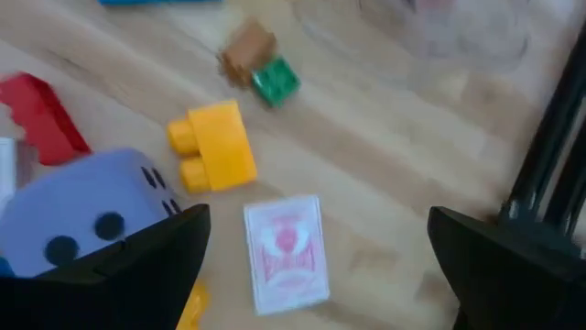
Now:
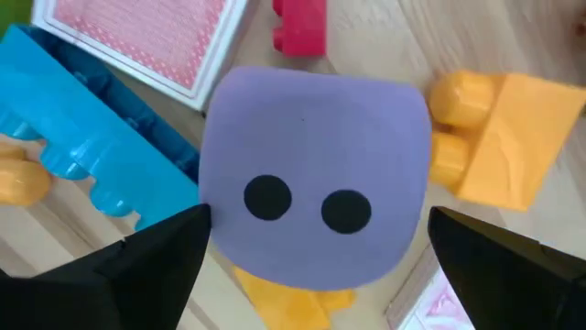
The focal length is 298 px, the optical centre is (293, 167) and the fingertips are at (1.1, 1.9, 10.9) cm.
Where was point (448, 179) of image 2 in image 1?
[203, 185]
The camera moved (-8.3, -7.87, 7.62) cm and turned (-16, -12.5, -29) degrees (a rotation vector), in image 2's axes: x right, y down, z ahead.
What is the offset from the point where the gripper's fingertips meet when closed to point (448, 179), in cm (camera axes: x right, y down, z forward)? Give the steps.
Match in image 1: (203, 185)
Lens distortion: small
Corrected for the turn = (203, 185) rotated by (16, 12.5, 29) degrees = (290, 75)
Shift in x = 290 - 448 = -158 px
Pixels from centre = 290 - 293 = -3 px
Depth = (focal length * move right - pixels from centre * move ahead) / shift = (298 * (-8.3) - (-3) * 7.62) / (-158) = (-2473.4 - (-22.86)) / (-158) = -2450.54 / (-158) = 15.5 cm
Right of the camera = (x - centre x) * depth / focal length = (448 - 293) * 15.5 / 298 = 8.1 cm
Down from the camera = (y - centre y) * depth / focal length = (179 - 167) * 15.5 / 298 = 0.6 cm
Offset = (right, down, depth) - fingertips = (8.1, 0.6, 15.5) - (1.1, 1.9, 10.9) = (7.0, -1.3, 4.6) cm
Would closing now pinch that exact spot? no
